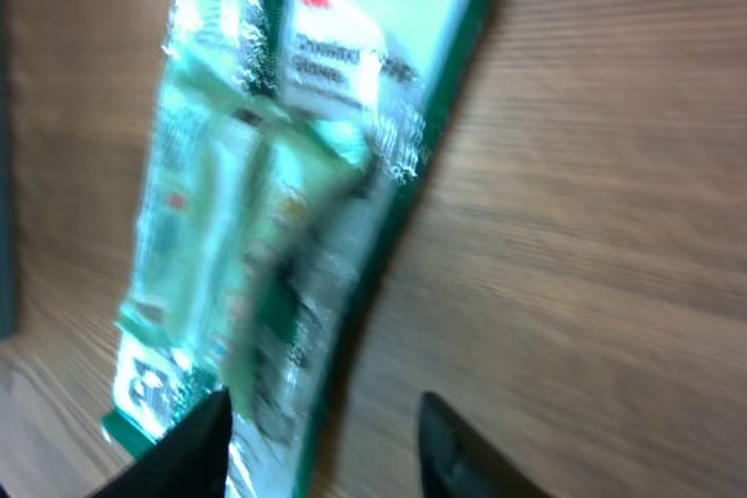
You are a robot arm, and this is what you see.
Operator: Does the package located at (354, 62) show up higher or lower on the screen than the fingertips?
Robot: Higher
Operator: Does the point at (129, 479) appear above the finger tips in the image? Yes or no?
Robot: No
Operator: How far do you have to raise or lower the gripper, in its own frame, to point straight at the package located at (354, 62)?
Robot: Up: 0.066 m
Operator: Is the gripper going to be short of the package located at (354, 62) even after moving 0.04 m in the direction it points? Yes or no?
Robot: Yes
